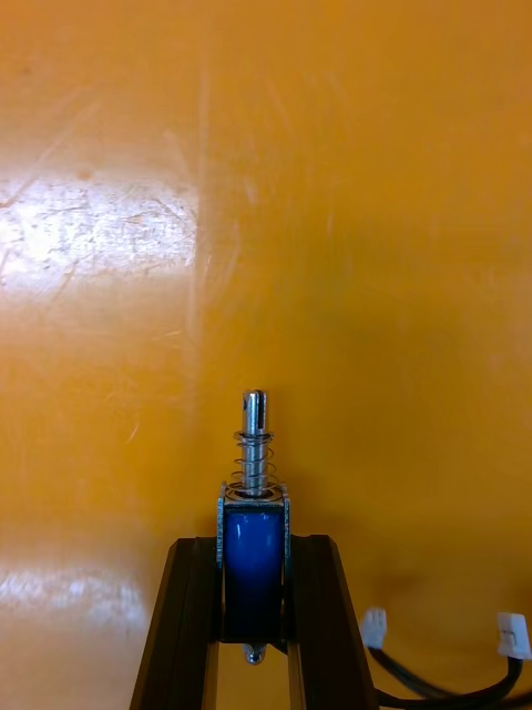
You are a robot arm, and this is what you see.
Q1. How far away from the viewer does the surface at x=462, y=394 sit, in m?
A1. 0.110

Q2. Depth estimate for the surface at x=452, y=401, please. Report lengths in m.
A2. 0.110

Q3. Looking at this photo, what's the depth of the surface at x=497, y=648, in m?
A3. 0.118

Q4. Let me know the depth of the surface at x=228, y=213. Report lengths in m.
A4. 0.103

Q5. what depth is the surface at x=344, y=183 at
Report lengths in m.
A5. 0.104

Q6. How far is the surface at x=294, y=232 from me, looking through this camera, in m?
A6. 0.104

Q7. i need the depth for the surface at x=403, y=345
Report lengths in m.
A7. 0.108

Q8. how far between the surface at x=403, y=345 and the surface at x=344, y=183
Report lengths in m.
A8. 0.042

